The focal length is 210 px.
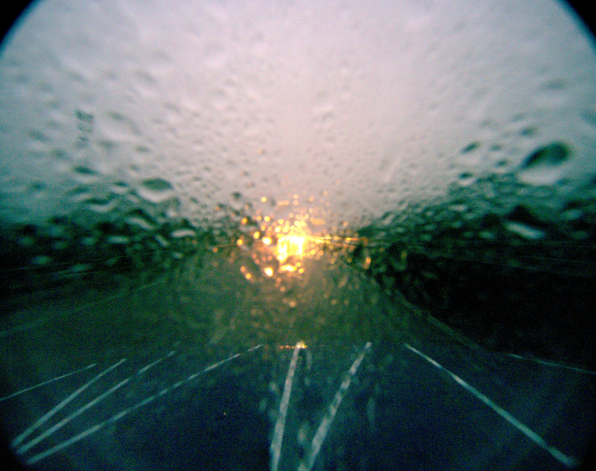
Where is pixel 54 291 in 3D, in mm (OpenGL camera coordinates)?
(-8822, -1943, -7550)

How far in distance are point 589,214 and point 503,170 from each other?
1549cm

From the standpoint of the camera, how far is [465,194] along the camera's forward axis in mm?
26942

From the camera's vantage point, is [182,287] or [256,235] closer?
[182,287]

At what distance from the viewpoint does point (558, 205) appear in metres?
18.9

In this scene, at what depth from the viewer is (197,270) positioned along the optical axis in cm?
1081

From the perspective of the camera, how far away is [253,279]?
8.17 m

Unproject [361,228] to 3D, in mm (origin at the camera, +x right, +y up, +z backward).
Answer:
(20132, 2984, -67639)

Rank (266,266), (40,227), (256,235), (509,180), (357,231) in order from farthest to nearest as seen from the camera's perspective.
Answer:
1. (357,231)
2. (256,235)
3. (509,180)
4. (40,227)
5. (266,266)

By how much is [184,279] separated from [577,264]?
34.0 feet

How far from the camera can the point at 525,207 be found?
74.7ft

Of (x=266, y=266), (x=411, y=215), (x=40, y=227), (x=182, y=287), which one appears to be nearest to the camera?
(x=182, y=287)

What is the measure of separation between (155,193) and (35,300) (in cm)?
1866

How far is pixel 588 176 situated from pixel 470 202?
8.47m

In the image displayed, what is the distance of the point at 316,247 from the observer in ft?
88.6

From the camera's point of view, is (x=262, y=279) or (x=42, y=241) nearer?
(x=262, y=279)

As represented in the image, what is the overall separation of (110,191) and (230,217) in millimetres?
37365

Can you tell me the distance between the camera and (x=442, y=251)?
532 centimetres

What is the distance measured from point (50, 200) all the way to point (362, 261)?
19.7m

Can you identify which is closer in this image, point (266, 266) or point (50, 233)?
point (266, 266)

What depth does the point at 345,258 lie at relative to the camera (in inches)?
536

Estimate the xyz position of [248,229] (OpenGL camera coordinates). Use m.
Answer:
(-13.08, 2.09, -53.63)

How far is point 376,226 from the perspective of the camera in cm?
5927
